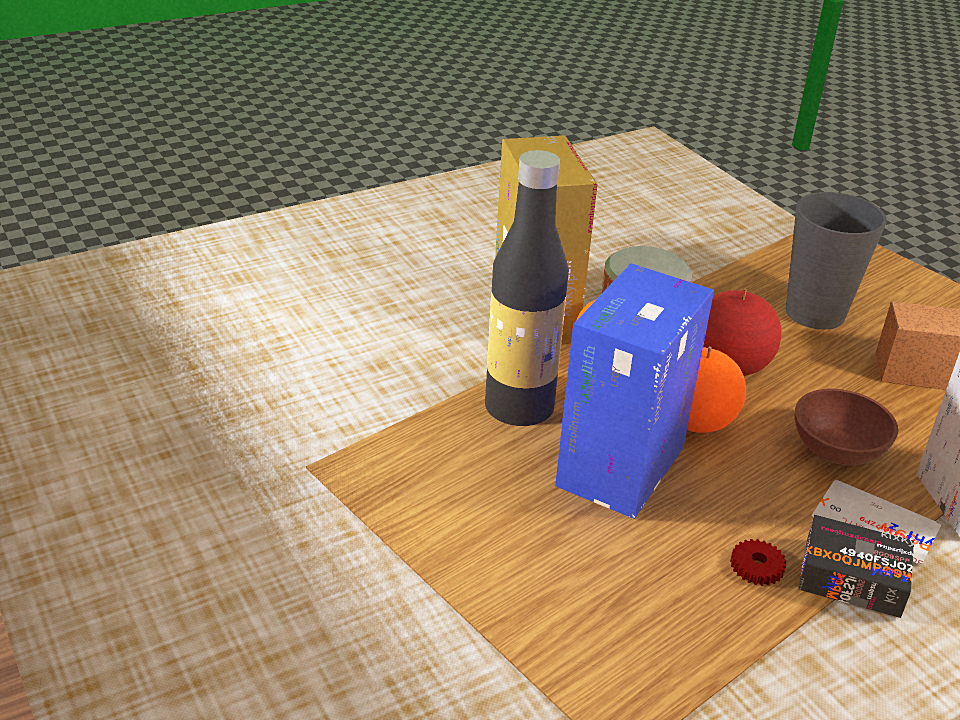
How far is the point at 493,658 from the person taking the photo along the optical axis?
764mm

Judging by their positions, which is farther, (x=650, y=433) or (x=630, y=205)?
(x=630, y=205)

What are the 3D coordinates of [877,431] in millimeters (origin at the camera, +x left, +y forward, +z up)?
(-330, 952, -59)

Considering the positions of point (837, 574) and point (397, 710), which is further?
point (837, 574)

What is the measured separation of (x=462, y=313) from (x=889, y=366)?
0.393 metres

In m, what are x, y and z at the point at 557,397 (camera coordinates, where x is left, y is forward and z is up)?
(-0.067, 0.995, -0.033)

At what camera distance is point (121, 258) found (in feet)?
3.776

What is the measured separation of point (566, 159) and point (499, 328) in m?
0.182

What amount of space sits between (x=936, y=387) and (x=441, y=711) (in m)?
0.564

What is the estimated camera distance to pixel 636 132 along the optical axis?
144.9 centimetres

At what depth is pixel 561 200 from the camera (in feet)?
3.174

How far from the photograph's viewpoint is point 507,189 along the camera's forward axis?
1.027 m

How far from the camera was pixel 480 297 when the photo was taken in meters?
1.122

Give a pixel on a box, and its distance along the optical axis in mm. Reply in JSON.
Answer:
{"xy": [857, 566], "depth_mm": 807}

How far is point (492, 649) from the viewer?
0.770 m

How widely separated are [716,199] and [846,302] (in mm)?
273

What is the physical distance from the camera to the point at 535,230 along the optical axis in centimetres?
86.7

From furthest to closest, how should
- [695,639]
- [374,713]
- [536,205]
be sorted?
[536,205] > [695,639] > [374,713]
